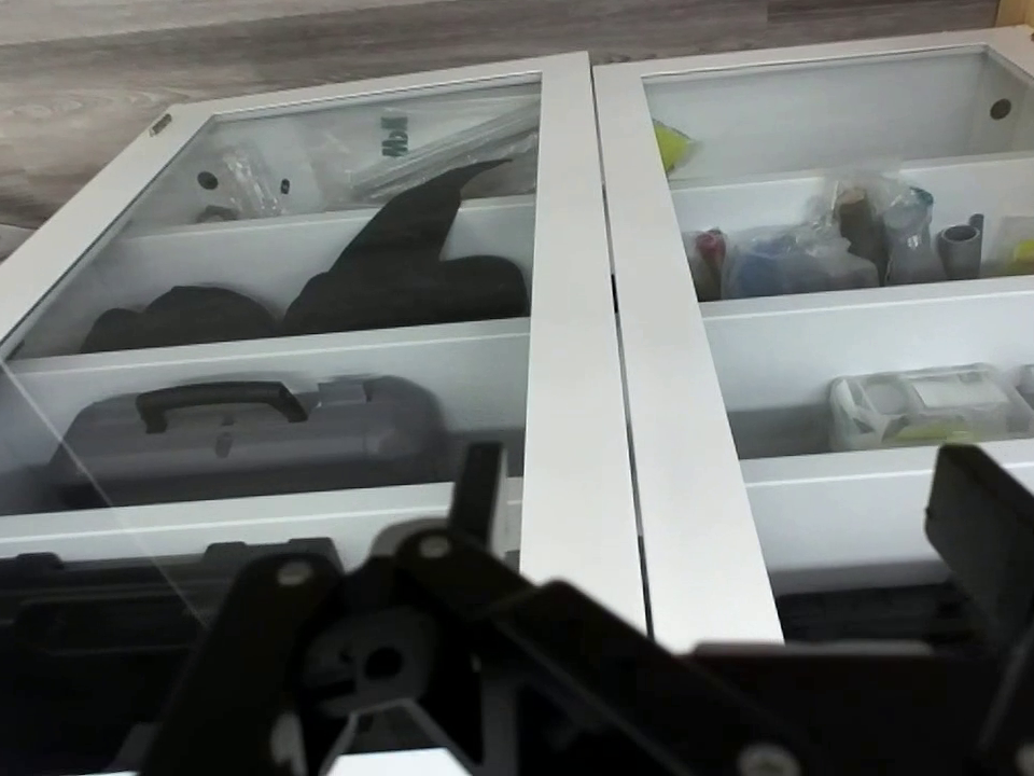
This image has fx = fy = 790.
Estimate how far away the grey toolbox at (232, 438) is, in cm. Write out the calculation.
Actual size ~ 33.9 cm
Edge pixels: (56, 451), (441, 424)
Apparent size = sqrt((441 - 56)**2 + (451 - 424)**2) = 386 px
Distance from the camera = focal length * actual size / apparent size = 790 * 33.9 / 386 = 69.4 cm
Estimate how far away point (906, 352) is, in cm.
73.9
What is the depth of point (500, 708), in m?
0.097
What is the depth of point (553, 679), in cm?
8.4
